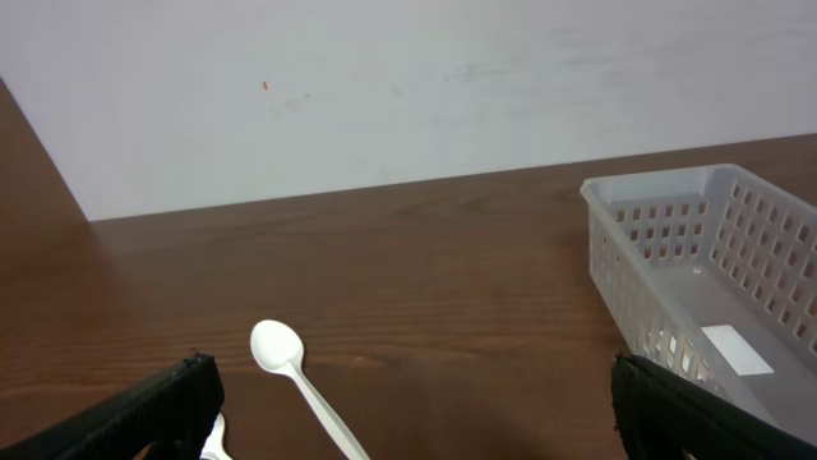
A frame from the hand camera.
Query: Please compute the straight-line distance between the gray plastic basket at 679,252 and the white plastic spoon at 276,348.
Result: 14.2 inches.
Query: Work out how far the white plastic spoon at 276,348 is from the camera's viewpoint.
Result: 13.3 inches.
